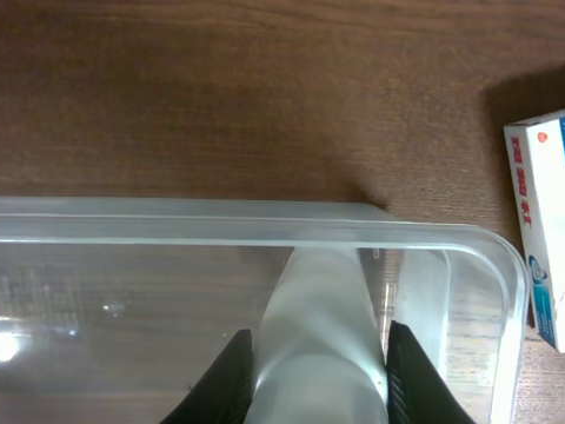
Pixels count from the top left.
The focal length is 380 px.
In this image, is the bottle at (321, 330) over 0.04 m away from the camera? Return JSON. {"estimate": true}
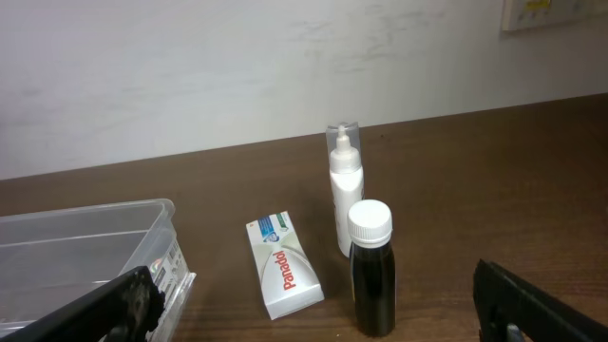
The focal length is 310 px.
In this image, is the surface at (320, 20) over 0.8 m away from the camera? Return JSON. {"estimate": false}
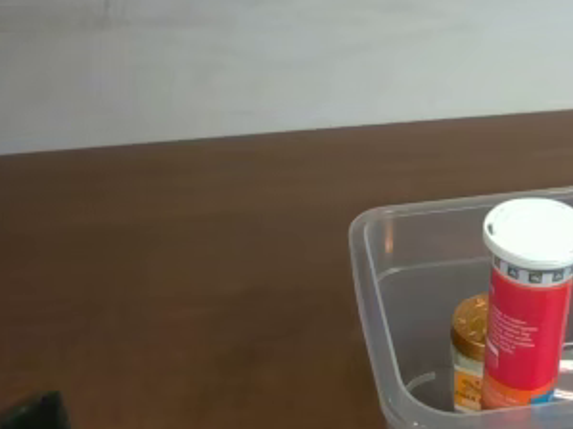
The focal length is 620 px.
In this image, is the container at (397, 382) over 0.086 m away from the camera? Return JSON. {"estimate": true}
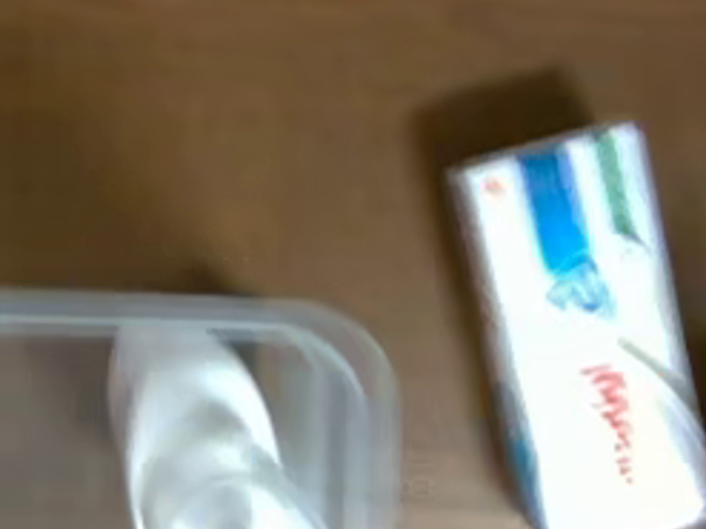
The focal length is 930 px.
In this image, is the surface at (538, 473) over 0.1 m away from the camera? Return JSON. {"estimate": true}
